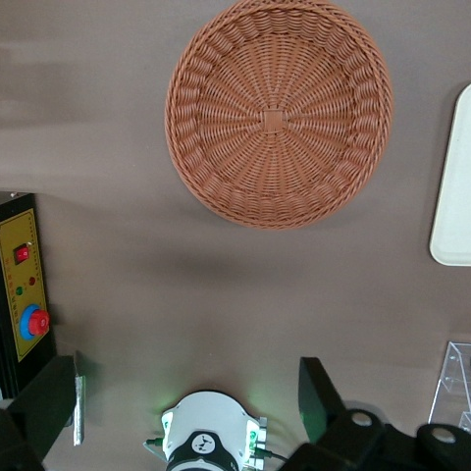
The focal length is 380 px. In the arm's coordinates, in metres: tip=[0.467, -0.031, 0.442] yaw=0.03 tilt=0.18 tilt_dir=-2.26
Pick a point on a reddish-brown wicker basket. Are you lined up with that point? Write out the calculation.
Reddish-brown wicker basket: pixel (280, 100)
Going straight down, the gripper lands at: (242, 190)
Offset right in the image: about 0.051 m
Offset up in the image: about 0.126 m
Image right, in the arm's axes = (cos(yaw), sin(yaw)) = (cos(0.03), sin(0.03)) = (1.000, 0.030)
Image up, in the arm's axes = (-sin(yaw), cos(yaw)) = (-0.030, 1.000)
Move = offset right * image right + offset up * image up = 0.051 * (1.000, 0.030) + 0.126 * (-0.030, 1.000) = (0.047, 0.128) m
Goal = tip + move = (0.467, -0.031) + (0.047, 0.128) = (0.514, 0.097) m
Length of the move = sqrt(0.047^2 + 0.128^2) = 0.136 m
Lined up (within 0.02 m)? 0.136 >= 0.02, so no
